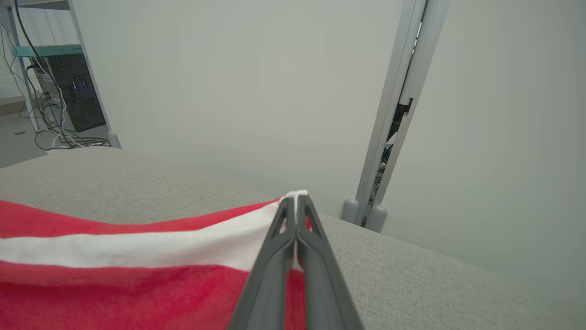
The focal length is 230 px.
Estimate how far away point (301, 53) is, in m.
0.487
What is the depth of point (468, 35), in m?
0.373
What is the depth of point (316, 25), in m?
0.451
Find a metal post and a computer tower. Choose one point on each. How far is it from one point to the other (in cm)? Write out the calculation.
Metal post: at (386, 110), depth ≈ 47.4 cm
Computer tower: at (75, 91), depth ≈ 127.6 cm
Difference across the image ≈ 150.9 cm
Depth difference = 127.6 − 47.4 = 80.2 cm
Distance = √(difference across the image² + depth difference²) = √(150.9² + 80.2²) = 170.9 cm
